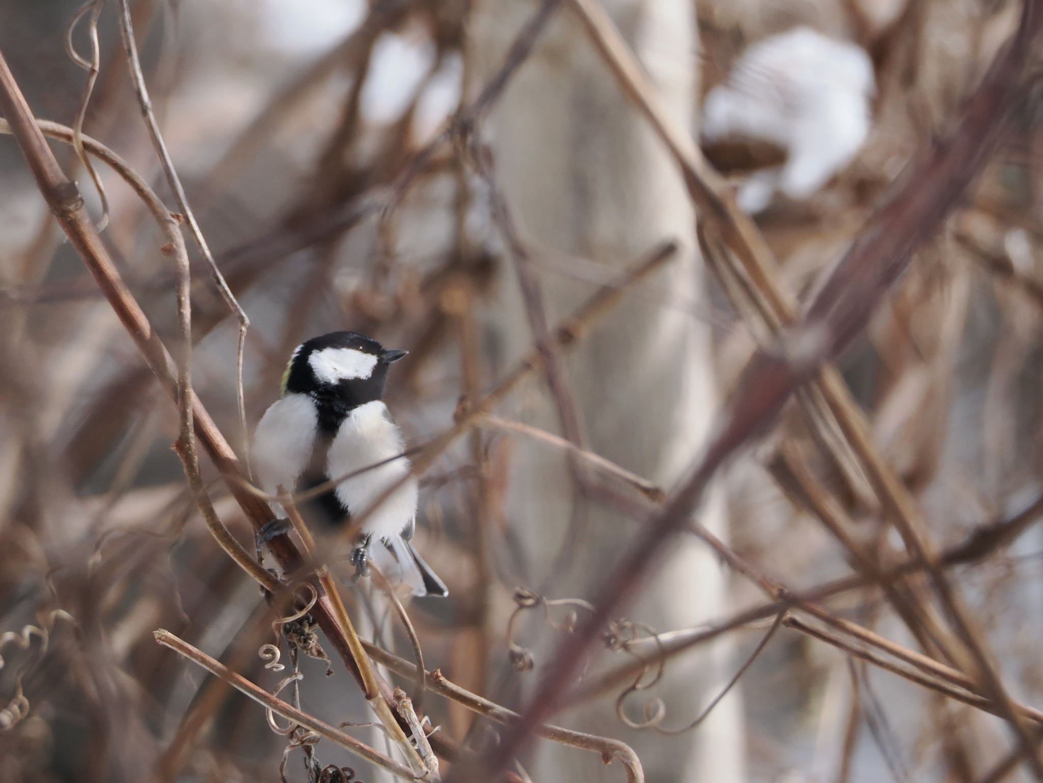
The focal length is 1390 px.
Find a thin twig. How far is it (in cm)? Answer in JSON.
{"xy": [409, 633], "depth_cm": 47.6}
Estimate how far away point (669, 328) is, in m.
0.786
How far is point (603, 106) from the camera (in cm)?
78.3
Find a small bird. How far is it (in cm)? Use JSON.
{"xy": [343, 453], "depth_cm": 53.5}
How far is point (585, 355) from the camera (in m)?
0.787
